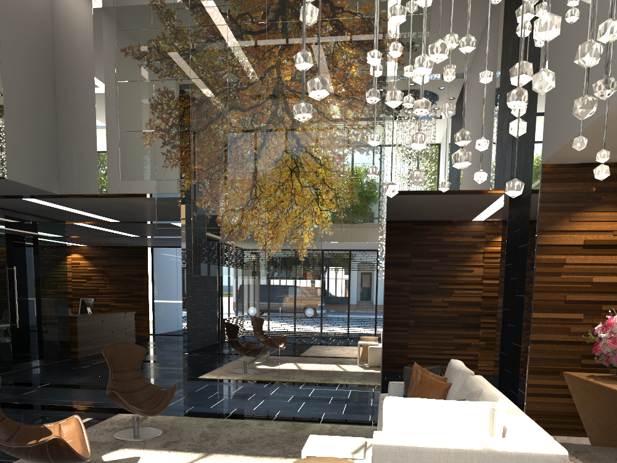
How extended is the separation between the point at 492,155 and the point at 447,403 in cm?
477

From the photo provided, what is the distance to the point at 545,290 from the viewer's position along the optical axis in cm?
551

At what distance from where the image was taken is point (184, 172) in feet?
21.9

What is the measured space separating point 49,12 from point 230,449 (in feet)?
21.5

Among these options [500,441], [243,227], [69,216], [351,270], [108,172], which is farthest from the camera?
[69,216]

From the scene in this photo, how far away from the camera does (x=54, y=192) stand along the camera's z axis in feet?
25.5

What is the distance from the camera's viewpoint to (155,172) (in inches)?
265

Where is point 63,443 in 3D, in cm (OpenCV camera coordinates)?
(-161, 136, 327)

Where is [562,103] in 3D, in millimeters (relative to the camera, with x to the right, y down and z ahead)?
(2271, -1108, 5156)

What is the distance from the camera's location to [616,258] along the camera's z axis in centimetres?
545

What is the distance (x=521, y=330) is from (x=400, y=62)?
3232mm

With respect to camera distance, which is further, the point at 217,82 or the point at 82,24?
the point at 82,24

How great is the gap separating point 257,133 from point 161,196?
1371 mm

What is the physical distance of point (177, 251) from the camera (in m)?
17.1

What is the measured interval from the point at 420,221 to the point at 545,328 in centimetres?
474

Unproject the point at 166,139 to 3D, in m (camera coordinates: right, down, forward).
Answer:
(-1.69, -1.06, 6.74)

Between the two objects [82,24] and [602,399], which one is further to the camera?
[82,24]

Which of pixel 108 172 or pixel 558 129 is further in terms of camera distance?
pixel 108 172

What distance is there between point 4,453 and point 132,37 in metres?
4.88

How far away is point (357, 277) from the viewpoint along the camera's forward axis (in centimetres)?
716

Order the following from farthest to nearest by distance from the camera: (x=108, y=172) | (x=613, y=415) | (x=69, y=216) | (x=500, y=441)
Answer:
(x=69, y=216) > (x=108, y=172) > (x=613, y=415) > (x=500, y=441)

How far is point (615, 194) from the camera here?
5523mm

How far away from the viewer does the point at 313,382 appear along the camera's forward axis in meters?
7.08
